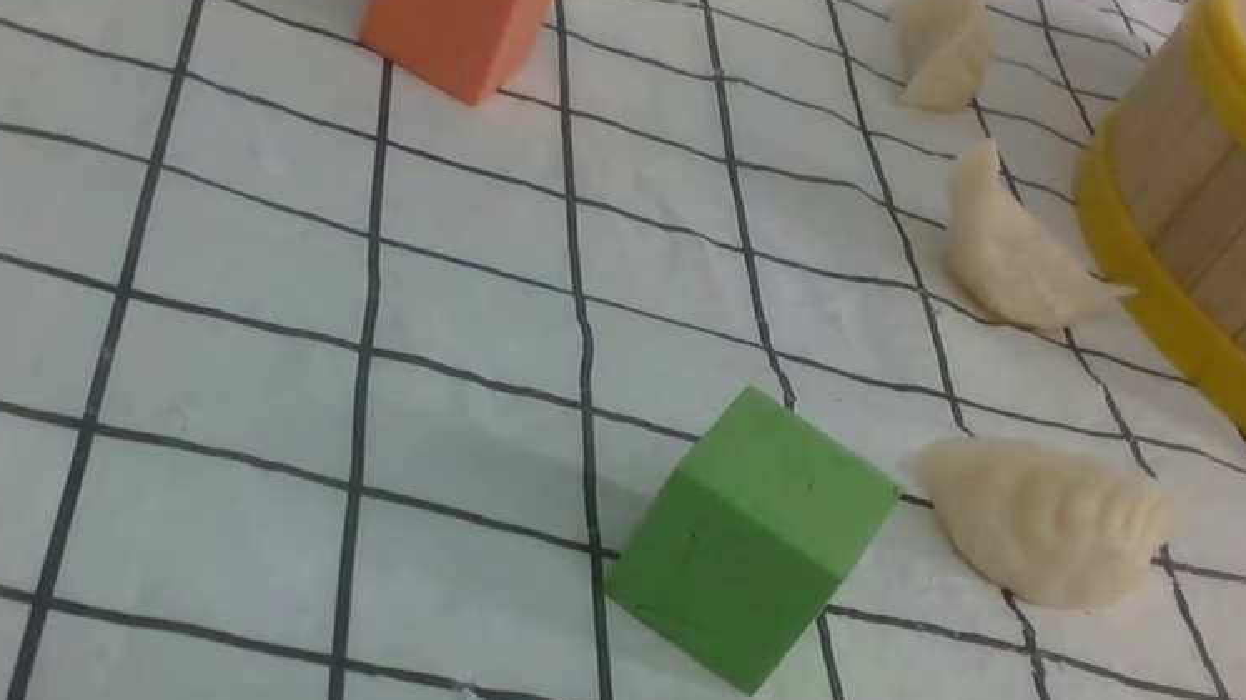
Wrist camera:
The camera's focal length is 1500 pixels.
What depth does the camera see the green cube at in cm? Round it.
26

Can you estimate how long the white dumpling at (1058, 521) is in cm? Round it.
5

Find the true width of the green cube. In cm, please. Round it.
3

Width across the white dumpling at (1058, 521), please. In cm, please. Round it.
3

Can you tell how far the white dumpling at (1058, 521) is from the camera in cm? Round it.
32

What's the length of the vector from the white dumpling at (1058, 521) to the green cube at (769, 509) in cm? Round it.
9

